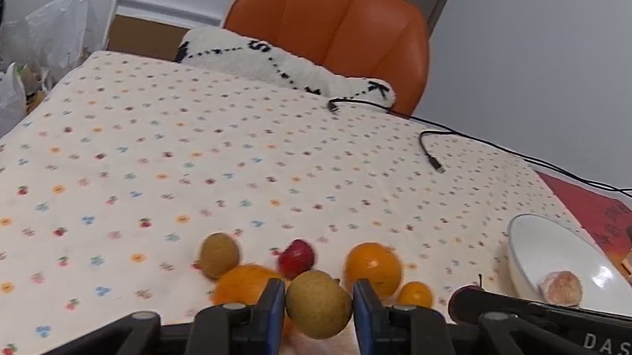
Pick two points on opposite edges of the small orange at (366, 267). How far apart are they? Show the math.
Actual span ≈ 3.8 cm
Opposite edges: (345, 263), (401, 276)
Span in the image = √((401 - 345)² + (276 - 263)²) = 57 px
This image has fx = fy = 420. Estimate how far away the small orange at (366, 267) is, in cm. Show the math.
Depth = focal length · actual span / span in the image = 420 · 3.8 / 57 = 28.0 cm
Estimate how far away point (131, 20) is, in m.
1.396
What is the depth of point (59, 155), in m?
0.267
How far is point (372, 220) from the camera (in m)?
0.360
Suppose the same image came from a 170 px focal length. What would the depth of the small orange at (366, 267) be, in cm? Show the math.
Depth = focal length · actual span / span in the image = 170 · 3.8 / 57 = 11.3 cm
